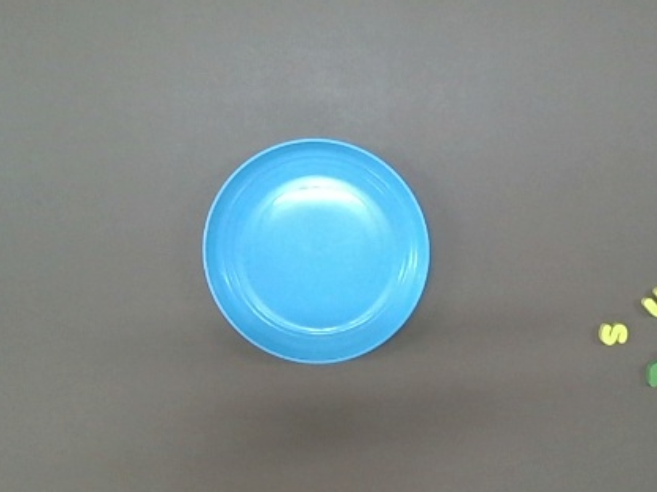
[request] i wonder if the blue plate at pixel x=316, y=243 is wider than 3.1 in
(yes/no)
[reply] Yes
[request] At what distance from the camera does the blue plate at pixel x=316, y=243 appear? Tell me briefly.
[reply] Looks like 21.8 in.
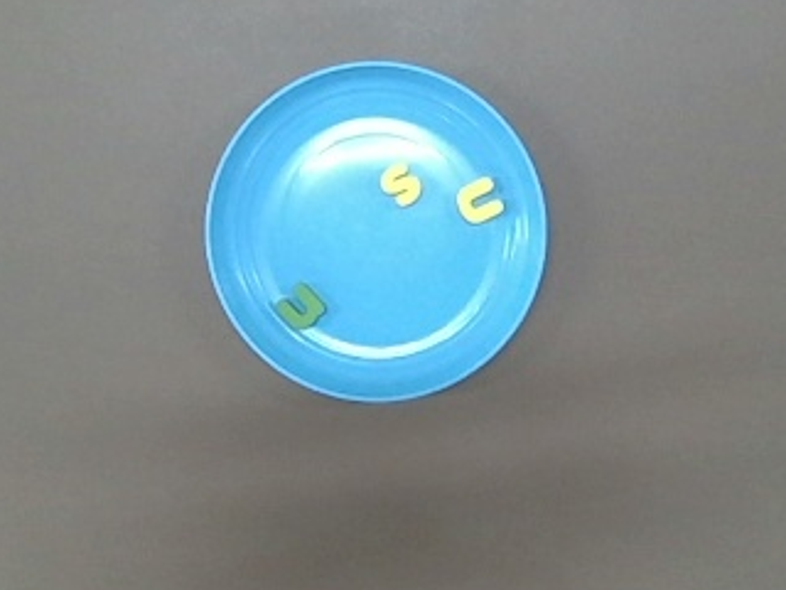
[request] At what distance from the camera does the blue plate at pixel x=374, y=224 appear? Tell me briefly.
[reply] Looks like 22.5 in.
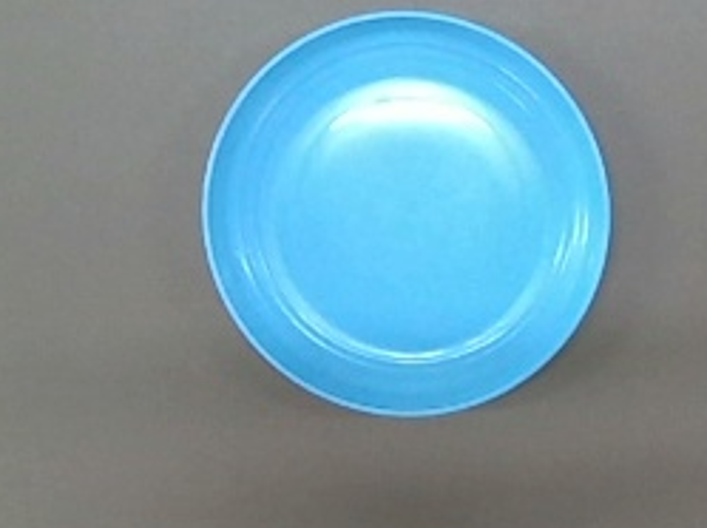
[request] At what distance from the camera does the blue plate at pixel x=407, y=200 appear? Tell me briefly.
[reply] Looks like 21.8 in.
